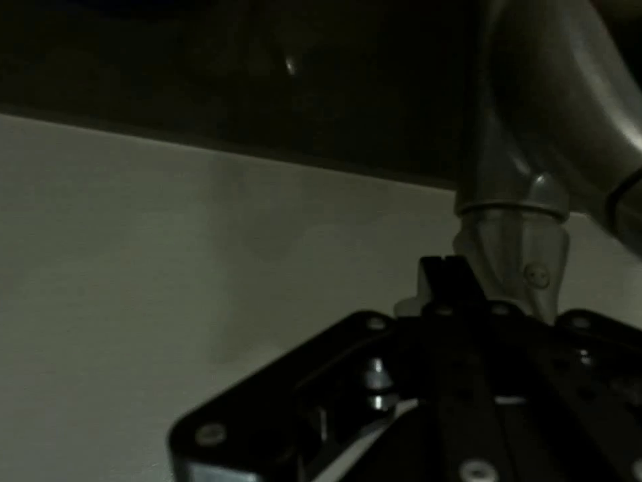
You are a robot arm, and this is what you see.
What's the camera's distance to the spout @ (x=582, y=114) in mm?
The distance between the lens and the spout @ (x=582, y=114) is 149 millimetres.

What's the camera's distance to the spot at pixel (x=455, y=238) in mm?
The distance between the lens and the spot at pixel (x=455, y=238) is 215 millimetres.

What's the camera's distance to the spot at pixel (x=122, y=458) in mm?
The distance between the lens and the spot at pixel (x=122, y=458) is 294 millimetres.

